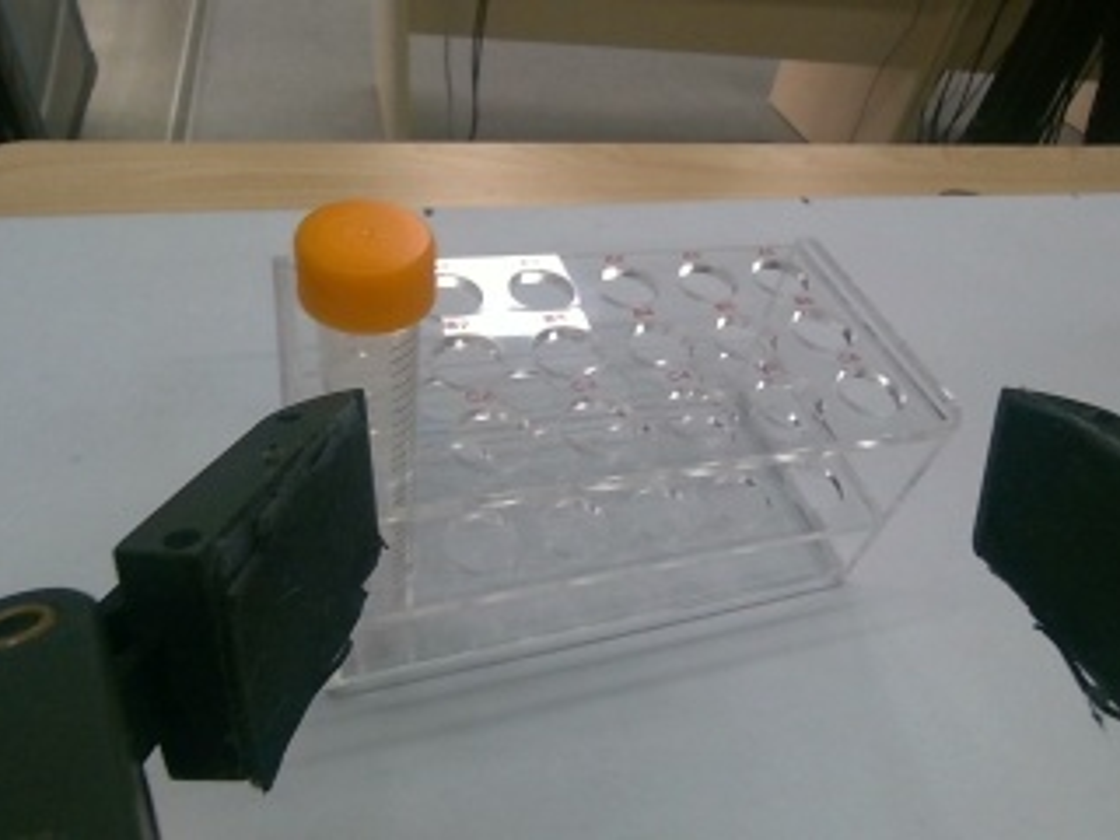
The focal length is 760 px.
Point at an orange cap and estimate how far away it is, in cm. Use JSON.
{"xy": [365, 243], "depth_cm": 11.2}
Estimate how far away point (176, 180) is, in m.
0.361
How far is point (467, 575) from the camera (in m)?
0.174
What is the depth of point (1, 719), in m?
0.050
